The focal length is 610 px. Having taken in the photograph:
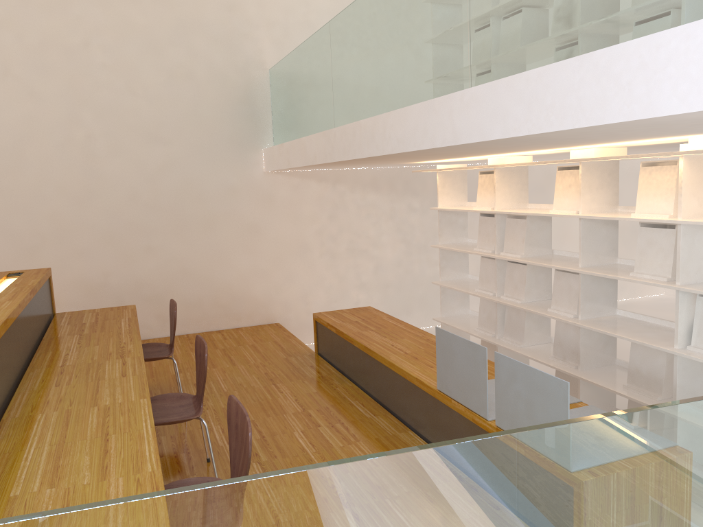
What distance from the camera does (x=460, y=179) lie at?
5387 mm

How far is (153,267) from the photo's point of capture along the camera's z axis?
580 centimetres

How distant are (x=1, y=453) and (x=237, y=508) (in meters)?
1.04

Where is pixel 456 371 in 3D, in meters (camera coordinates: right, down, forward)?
(0.50, 0.52, 2.91)

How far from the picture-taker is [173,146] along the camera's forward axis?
18.9 feet

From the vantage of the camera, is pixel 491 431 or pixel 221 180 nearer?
pixel 491 431

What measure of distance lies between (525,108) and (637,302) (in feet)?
21.2

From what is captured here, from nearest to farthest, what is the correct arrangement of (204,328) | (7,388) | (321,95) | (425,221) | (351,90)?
(7,388) < (351,90) < (321,95) < (204,328) < (425,221)

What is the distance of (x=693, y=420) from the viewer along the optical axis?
5.57 ft

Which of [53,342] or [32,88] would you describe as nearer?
[53,342]

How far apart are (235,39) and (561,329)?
4034 millimetres

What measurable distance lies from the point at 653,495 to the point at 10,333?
2.53 meters

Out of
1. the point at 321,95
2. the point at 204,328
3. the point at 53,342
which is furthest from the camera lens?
the point at 204,328

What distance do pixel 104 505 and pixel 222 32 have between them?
17.4 feet

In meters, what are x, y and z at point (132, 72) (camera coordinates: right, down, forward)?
(-1.99, -1.74, 5.55)

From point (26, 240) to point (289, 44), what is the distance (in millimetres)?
3067

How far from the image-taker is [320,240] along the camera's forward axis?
637 centimetres

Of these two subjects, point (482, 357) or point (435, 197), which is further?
point (435, 197)

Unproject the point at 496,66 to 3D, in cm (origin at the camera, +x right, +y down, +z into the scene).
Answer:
(59, -81, 250)

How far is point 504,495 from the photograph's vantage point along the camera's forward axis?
5.08 feet

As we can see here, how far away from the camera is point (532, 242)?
4327mm

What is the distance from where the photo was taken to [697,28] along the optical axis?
152 cm

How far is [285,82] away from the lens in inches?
215
